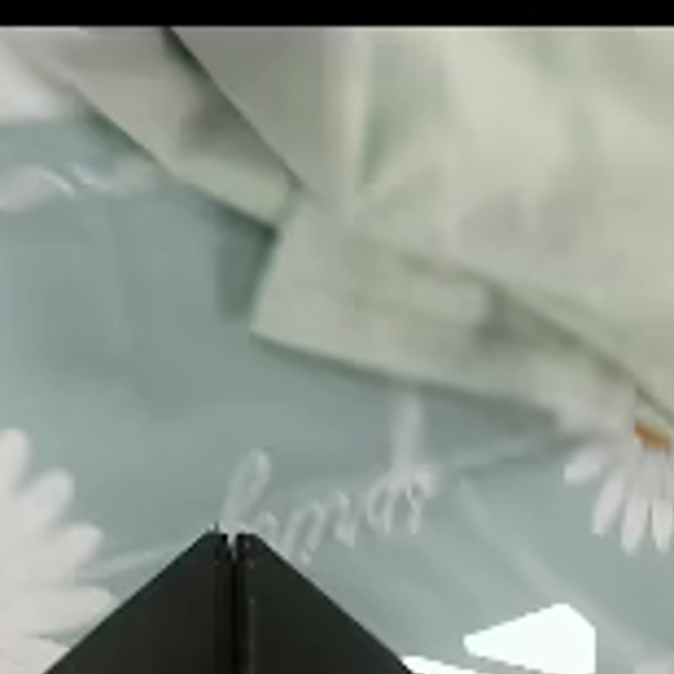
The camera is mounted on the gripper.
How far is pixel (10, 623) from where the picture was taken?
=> Pixel (10, 623) sits about 30.2 cm away.
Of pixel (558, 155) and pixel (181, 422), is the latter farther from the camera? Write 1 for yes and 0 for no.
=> 0
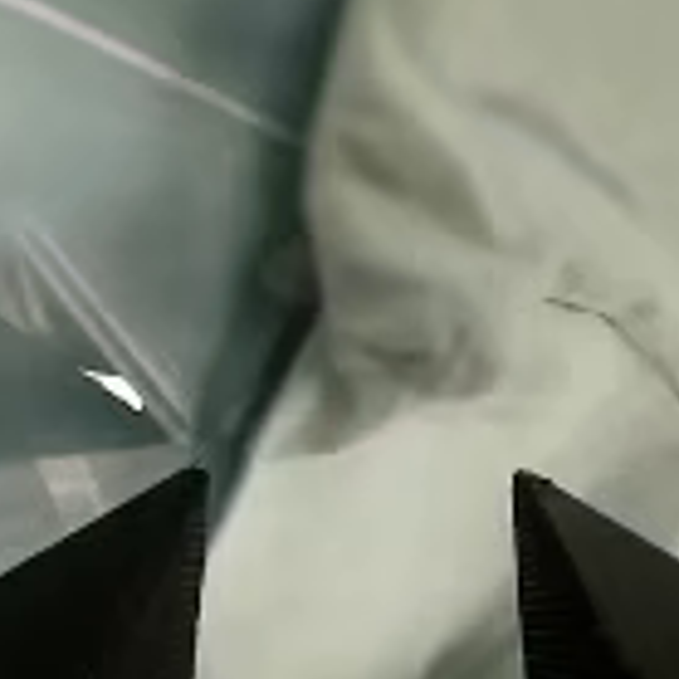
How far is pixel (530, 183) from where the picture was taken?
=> Pixel (530, 183) sits about 17.5 cm away.
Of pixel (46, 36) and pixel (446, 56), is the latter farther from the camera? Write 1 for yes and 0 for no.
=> 1
